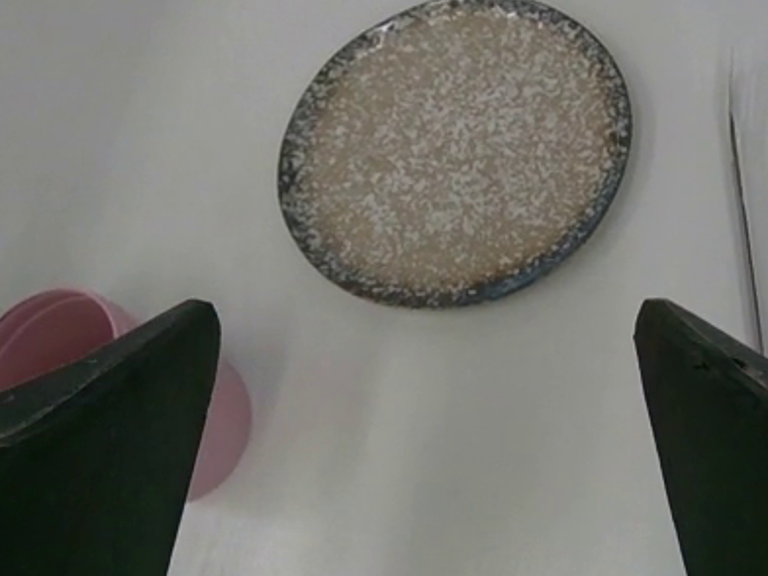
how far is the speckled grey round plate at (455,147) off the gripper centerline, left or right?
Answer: Approximately 0.013 m right.
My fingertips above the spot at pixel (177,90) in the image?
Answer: No.
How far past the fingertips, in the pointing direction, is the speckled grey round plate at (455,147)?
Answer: Approximately 0.336 m.
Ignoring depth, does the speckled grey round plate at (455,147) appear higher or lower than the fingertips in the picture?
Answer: In the picture, the speckled grey round plate at (455,147) appears higher than the fingertips.
